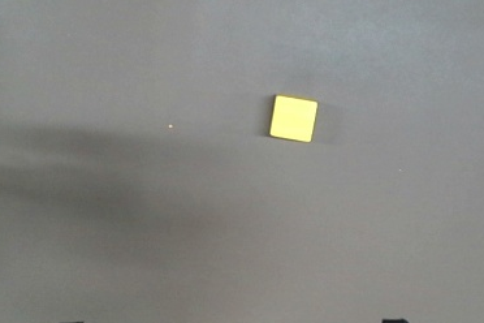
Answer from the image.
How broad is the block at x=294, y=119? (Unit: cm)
5.4 centimeters.

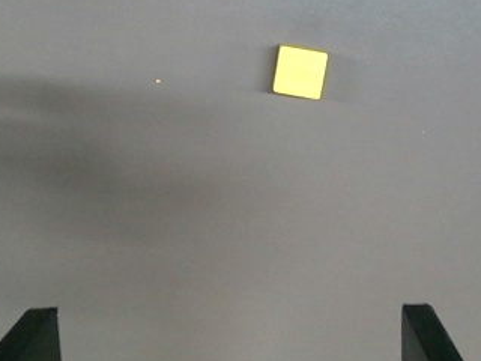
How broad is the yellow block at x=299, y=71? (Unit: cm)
5.4 centimeters.

